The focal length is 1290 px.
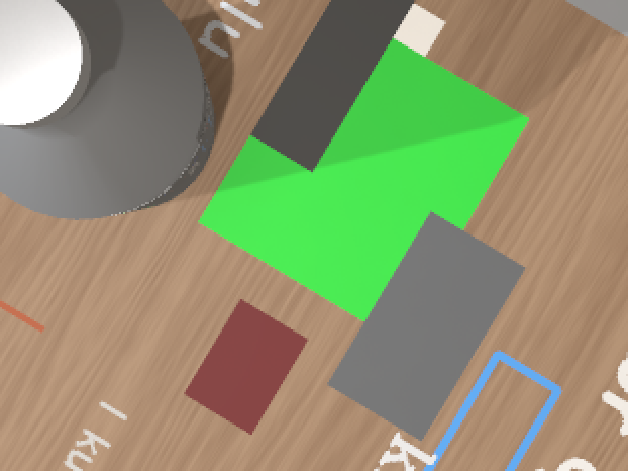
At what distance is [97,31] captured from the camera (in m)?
0.339

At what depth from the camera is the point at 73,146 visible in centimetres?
34.1

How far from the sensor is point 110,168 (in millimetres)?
360

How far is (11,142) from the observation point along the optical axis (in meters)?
0.347

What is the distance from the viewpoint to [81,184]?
1.194 ft

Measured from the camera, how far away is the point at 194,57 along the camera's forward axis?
38.6 centimetres

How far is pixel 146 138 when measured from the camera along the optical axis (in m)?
0.362
